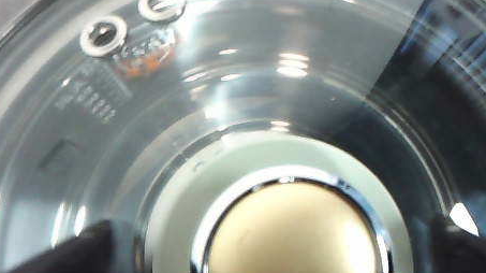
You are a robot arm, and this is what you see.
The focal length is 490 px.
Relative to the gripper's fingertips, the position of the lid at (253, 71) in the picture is higher.
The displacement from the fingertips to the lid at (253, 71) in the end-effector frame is 0.7 cm to the left, 3.0 cm up and 6.5 cm forward.
